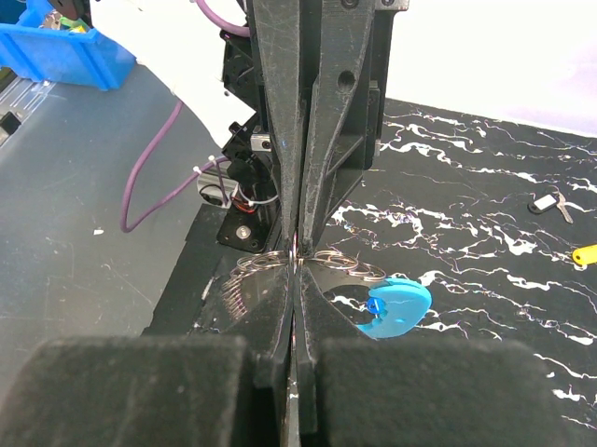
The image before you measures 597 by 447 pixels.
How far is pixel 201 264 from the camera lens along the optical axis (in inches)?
19.40

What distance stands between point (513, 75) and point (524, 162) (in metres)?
0.149

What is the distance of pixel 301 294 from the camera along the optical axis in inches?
4.32

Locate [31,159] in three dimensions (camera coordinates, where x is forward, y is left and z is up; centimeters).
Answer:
(59.3, 43.9, 11.1)

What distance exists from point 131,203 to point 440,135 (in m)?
0.498

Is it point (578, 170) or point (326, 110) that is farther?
point (578, 170)

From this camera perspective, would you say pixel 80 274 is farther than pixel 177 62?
Yes

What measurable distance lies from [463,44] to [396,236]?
333mm

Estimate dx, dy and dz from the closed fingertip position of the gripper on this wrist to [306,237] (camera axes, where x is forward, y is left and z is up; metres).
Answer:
(0.012, -0.005, 0.015)

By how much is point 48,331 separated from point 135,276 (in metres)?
0.121

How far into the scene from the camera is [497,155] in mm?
572

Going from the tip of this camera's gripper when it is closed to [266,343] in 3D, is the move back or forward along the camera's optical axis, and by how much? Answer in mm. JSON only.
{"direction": "back", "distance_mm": 75}

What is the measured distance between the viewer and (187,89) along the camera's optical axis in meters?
0.400

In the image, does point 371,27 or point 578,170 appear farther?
point 578,170

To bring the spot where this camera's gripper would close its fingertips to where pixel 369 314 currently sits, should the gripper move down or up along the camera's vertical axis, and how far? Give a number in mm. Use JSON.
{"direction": "down", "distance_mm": 88}

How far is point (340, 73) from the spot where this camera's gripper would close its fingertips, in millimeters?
92

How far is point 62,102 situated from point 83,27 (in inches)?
5.66

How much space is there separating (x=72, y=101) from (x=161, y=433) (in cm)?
78.6

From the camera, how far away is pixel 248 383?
0.133ft

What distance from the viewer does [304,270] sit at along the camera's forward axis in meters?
0.139

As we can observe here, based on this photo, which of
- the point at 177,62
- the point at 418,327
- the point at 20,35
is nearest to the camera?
the point at 177,62

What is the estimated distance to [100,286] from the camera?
481 millimetres

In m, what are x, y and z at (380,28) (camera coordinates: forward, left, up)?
(0.181, -0.040, 0.099)

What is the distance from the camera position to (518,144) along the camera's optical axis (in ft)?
1.907

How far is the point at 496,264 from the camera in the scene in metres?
0.482

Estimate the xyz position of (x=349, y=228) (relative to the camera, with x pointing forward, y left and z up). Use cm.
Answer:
(51.4, -7.1, -0.2)

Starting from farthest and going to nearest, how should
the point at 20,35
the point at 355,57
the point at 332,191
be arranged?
the point at 20,35 → the point at 332,191 → the point at 355,57
